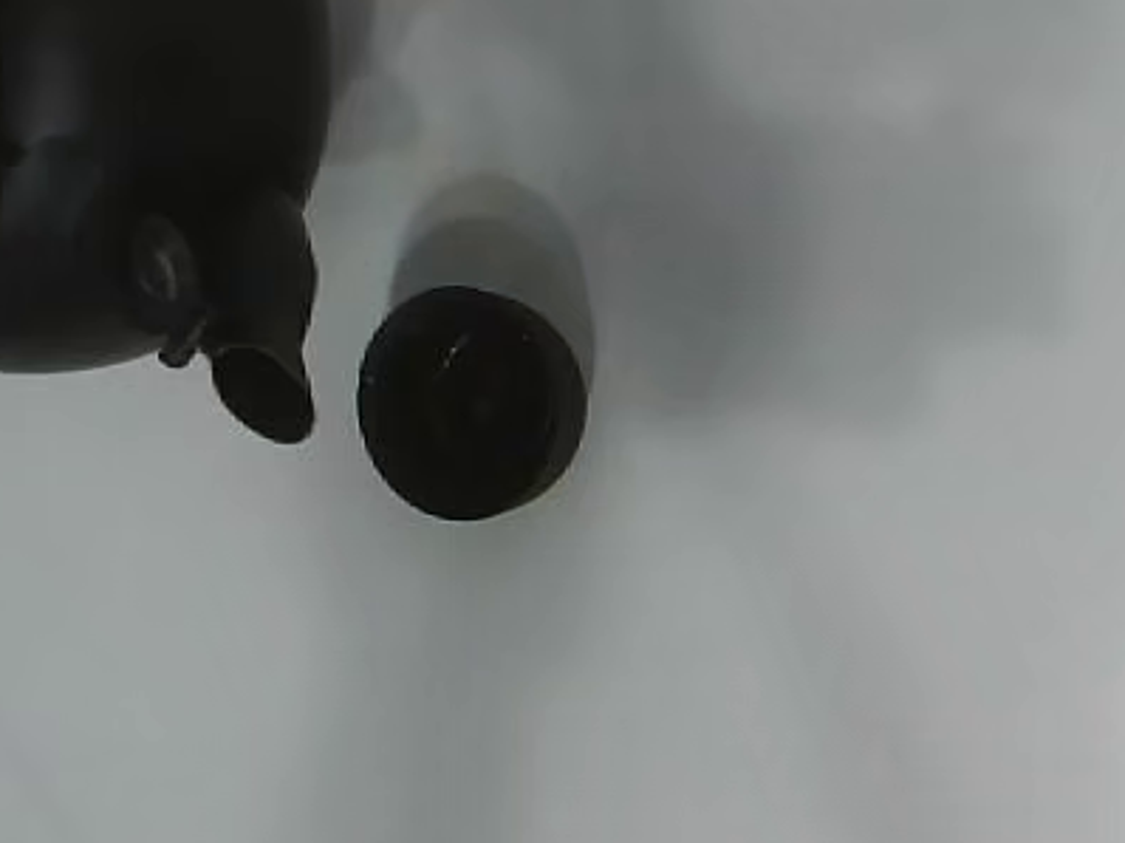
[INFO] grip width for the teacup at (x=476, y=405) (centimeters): 4.9
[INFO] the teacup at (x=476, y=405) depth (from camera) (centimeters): 32.4
